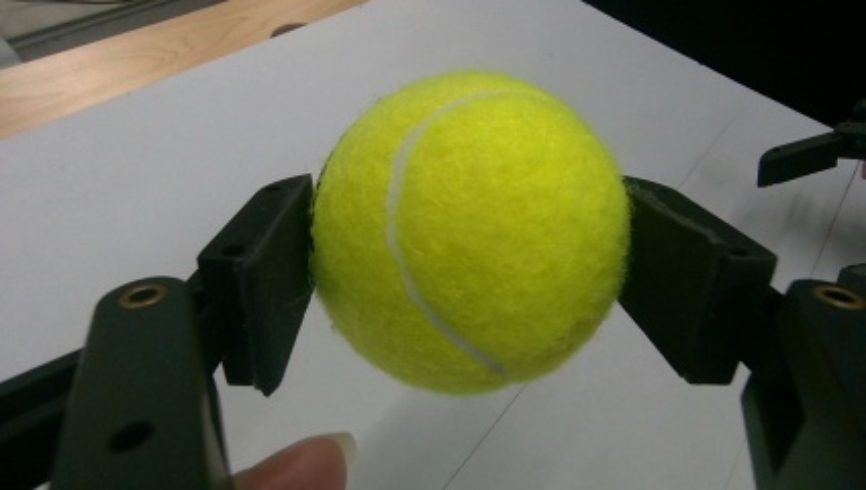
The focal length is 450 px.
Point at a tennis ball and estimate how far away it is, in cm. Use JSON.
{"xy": [466, 260], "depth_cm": 8.0}
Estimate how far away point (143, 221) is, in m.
0.23
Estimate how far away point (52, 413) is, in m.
0.07
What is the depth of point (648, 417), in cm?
21.1
